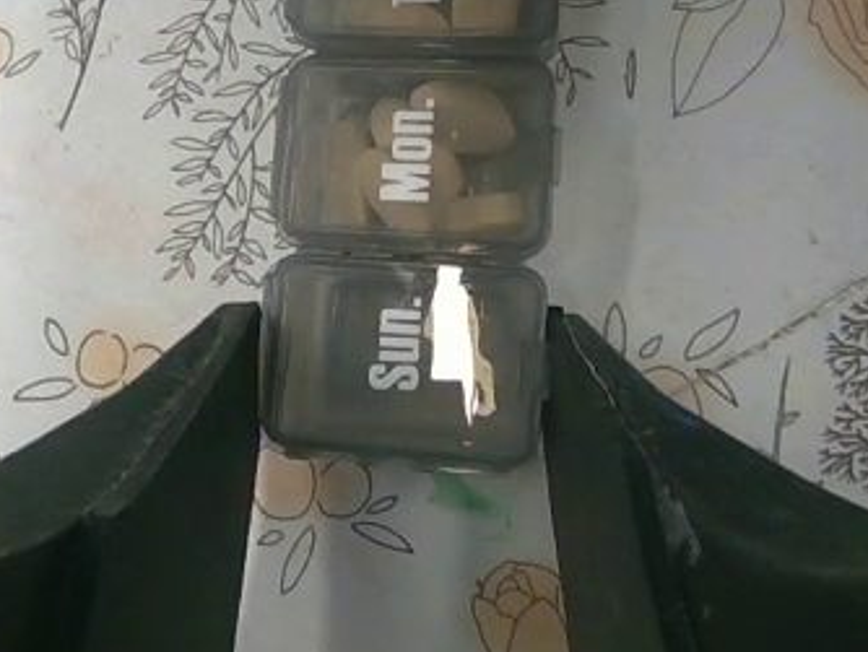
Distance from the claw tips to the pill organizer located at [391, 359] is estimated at 10 millimeters.
